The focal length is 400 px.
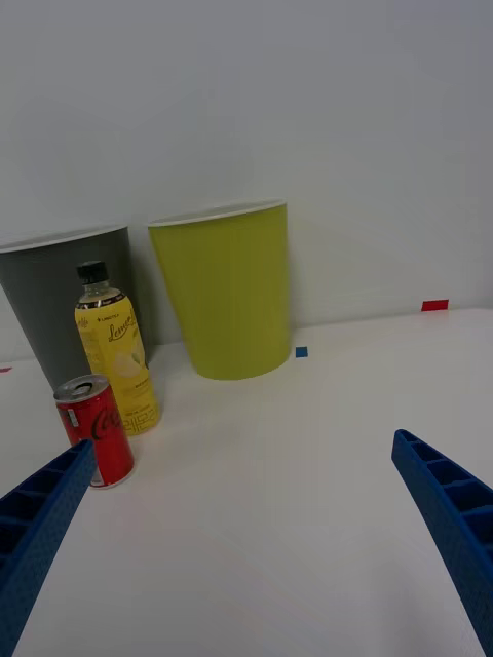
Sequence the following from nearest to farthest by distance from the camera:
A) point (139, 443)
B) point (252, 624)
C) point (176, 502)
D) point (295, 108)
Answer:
point (252, 624) < point (176, 502) < point (139, 443) < point (295, 108)

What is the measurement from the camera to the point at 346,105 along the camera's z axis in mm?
582

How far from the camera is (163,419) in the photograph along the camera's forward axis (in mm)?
511

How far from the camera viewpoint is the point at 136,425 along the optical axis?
481 millimetres

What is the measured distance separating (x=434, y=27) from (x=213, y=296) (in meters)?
0.467

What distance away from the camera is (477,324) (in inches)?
24.76

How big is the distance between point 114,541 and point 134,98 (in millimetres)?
592

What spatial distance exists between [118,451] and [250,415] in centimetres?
16.0

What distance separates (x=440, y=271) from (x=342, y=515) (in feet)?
1.625

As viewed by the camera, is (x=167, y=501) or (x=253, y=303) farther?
(x=253, y=303)

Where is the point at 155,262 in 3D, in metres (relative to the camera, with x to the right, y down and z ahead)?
(-0.157, -0.118, 0.707)

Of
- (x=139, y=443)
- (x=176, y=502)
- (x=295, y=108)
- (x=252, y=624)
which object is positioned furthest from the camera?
(x=295, y=108)

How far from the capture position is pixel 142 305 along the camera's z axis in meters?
0.745

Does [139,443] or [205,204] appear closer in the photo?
[139,443]

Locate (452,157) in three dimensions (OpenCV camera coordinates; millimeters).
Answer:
(312, -259, 600)

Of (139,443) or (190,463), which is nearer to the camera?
(190,463)

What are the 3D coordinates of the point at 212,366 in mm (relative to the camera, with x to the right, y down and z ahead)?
(-48, 54, 585)

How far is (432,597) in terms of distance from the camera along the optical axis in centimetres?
25.8

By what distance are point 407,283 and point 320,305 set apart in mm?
151

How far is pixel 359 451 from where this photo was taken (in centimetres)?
40.0

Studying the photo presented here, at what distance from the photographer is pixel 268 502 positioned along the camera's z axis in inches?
13.97

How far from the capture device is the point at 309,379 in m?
0.550

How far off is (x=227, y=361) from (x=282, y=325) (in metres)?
0.096
